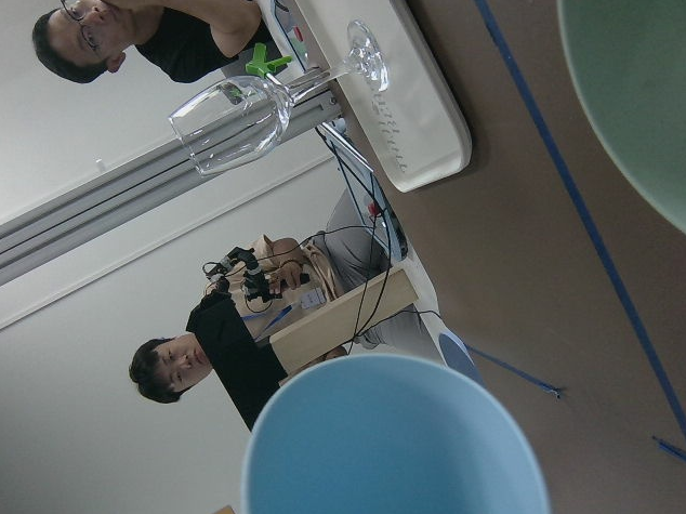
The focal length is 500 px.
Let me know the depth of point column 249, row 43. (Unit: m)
1.390 m
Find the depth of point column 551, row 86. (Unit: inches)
10.8 in
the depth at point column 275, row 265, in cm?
160.3 cm
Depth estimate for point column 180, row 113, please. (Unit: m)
0.444 m
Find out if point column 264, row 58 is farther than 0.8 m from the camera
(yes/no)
yes
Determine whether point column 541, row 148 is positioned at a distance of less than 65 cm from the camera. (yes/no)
yes
